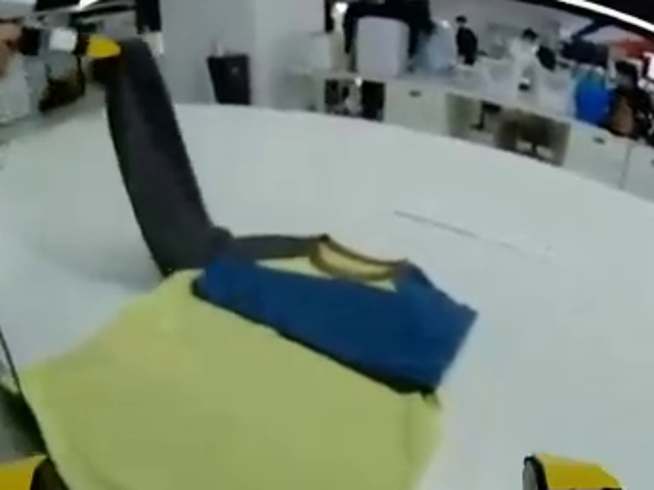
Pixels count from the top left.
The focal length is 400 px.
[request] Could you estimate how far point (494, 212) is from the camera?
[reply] Around 0.701 m.
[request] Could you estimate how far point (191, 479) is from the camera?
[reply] Around 0.254 m.
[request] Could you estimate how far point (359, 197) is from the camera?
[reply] Around 0.726 m.
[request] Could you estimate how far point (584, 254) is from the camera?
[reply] Around 0.593 m.
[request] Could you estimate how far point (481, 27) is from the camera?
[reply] Around 6.386 m.
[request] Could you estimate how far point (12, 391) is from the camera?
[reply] Around 0.284 m.
